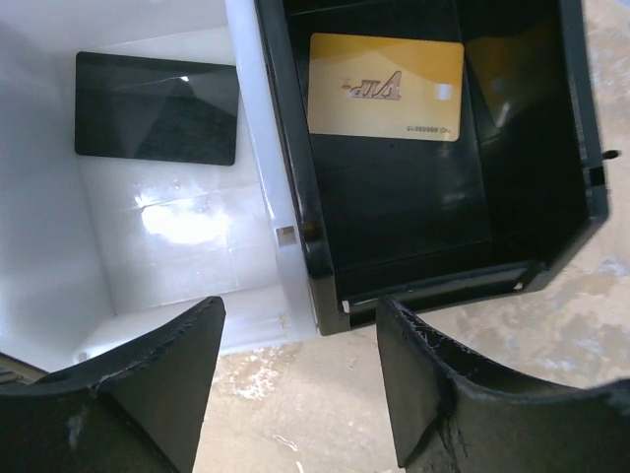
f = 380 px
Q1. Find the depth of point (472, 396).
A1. Around 6.0 cm

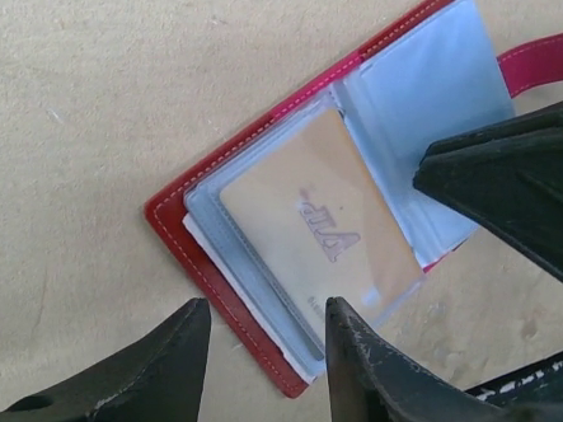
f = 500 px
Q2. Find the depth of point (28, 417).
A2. Around 6.1 cm

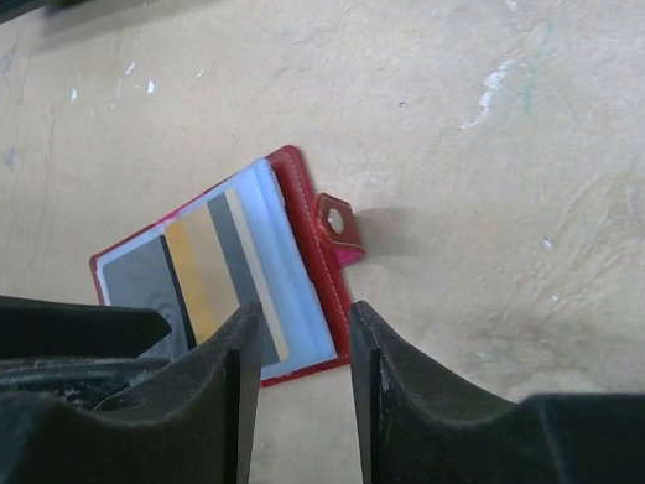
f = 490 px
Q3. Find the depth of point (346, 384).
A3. Around 21.7 cm

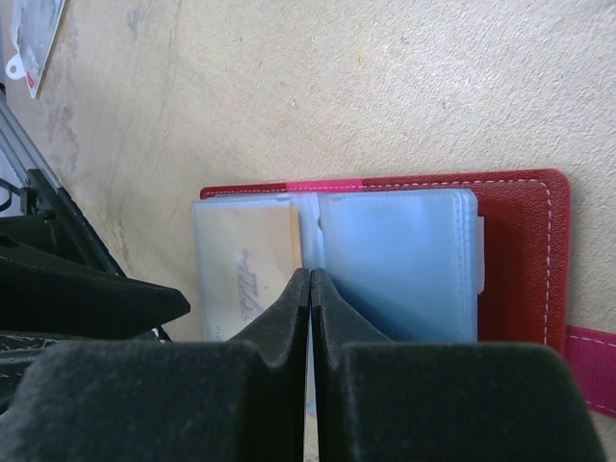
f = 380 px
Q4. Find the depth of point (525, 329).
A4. Around 10.2 cm

